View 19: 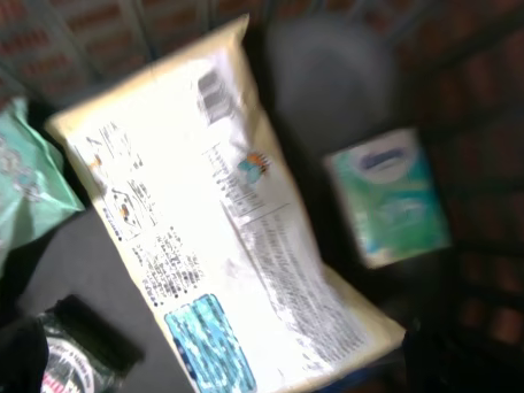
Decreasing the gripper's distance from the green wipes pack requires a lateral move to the left.
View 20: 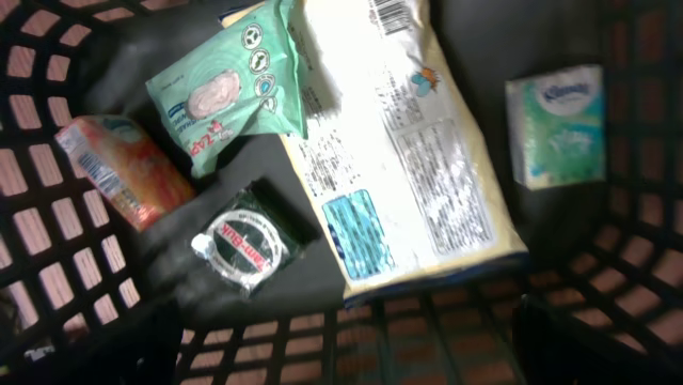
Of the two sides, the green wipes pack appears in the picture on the left.
